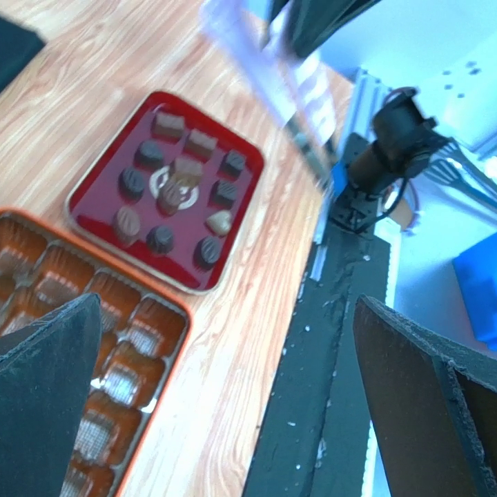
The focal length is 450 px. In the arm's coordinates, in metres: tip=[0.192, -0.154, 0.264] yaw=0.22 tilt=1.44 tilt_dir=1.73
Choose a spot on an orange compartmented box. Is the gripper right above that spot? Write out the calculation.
Orange compartmented box: at (21, 268)
Where the gripper would land: (100, 424)
Error right in the picture ≈ -0.080 m
Error up in the picture ≈ 0.116 m
Picture right, in the arm's axes = (cos(yaw), sin(yaw)) = (cos(0.22), sin(0.22)) = (0.976, 0.218)
Picture up, in the arm's axes = (-sin(yaw), cos(yaw)) = (-0.218, 0.976)
Move = error right × picture right + error up × picture up = -0.080 × (0.976, 0.218) + 0.116 × (-0.218, 0.976) = (-0.103, 0.096) m
Target = tip + move = (0.192, -0.154) + (-0.103, 0.096) = (0.089, -0.058) m
Distance to move = √((-0.103)² + 0.096²) = 0.141 m
Lined up (within 0.02 m)? 0.141 ≥ 0.02, so no
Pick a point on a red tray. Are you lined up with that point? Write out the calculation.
Red tray: at (95, 199)
Where the gripper would land: (100, 424)
Error right in the picture ≈ -0.033 m
Error up in the picture ≈ 0.218 m
Picture right, in the arm's axes = (cos(yaw), sin(yaw)) = (cos(0.22), sin(0.22)) = (0.976, 0.218)
Picture up, in the arm's axes = (-sin(yaw), cos(yaw)) = (-0.218, 0.976)
Move = error right × picture right + error up × picture up = -0.033 × (0.976, 0.218) + 0.218 × (-0.218, 0.976) = (-0.080, 0.206) m
Target = tip + move = (0.192, -0.154) + (-0.080, 0.206) = (0.112, 0.052) m
Distance to move = √((-0.080)² + 0.206²) = 0.221 m
Lined up (within 0.02 m)? 0.221 ≥ 0.02, so no
